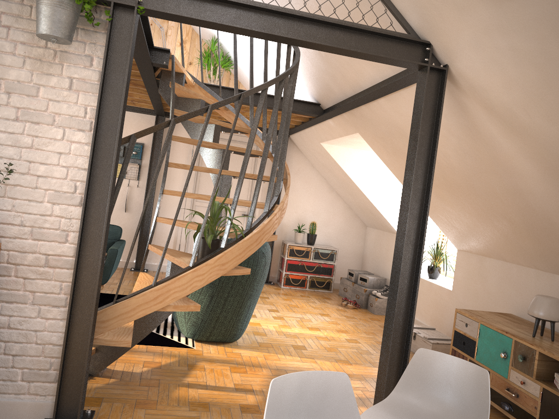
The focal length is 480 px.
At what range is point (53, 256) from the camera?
8.87 feet

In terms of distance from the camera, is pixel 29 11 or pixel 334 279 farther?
pixel 334 279

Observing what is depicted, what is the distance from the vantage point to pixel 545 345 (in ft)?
11.1

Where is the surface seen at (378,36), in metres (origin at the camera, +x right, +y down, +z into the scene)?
(0.61, -0.95, 3.02)

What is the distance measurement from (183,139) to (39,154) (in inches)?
59.8

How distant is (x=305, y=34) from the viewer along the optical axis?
2923 mm

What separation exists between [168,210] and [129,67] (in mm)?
4937

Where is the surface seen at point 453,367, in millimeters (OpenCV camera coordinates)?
(711, 730, 1978)

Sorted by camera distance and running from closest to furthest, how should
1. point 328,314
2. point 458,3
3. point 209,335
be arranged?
1. point 458,3
2. point 209,335
3. point 328,314

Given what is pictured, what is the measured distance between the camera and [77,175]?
8.92ft

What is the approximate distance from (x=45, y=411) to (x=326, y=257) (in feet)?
17.3

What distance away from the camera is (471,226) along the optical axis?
183 inches

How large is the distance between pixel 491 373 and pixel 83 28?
12.2 ft

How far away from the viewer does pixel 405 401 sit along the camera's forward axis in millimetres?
2005

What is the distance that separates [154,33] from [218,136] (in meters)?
3.67

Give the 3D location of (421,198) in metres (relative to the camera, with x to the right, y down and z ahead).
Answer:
(0.91, 0.06, 3.09)

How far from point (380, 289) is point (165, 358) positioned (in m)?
3.66

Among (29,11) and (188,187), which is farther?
(188,187)

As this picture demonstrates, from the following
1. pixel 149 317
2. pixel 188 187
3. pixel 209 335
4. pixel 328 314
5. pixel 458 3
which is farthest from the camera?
pixel 188 187

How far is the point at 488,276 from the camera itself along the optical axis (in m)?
4.84

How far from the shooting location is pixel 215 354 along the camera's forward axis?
4.11 metres

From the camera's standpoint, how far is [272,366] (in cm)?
402

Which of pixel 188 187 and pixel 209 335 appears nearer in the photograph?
pixel 209 335
